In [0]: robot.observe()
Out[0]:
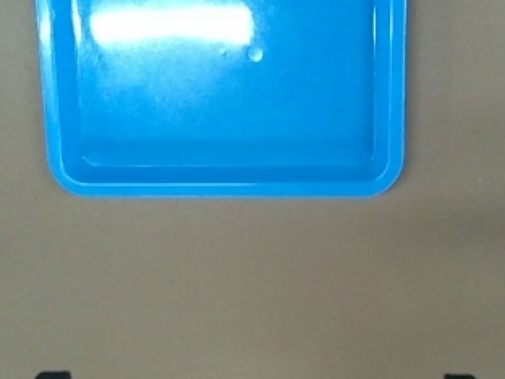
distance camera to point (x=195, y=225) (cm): 63
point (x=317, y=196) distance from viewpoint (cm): 61
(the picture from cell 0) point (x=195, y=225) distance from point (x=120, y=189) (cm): 8
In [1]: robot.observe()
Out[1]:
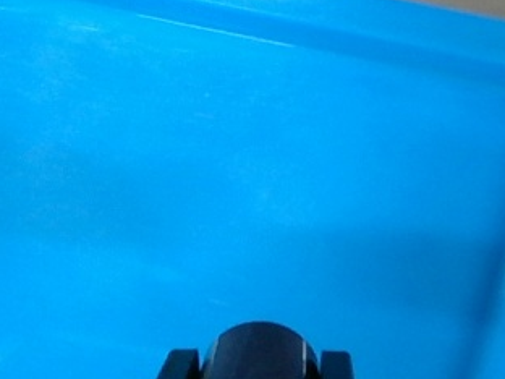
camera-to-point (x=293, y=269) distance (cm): 27
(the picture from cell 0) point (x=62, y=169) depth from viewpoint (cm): 61
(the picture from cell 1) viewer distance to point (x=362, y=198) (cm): 26
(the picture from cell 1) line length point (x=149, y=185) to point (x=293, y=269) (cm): 7
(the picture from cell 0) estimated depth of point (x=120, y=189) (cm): 60
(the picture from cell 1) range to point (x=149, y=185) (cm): 27
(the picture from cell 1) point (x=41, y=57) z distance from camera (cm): 26
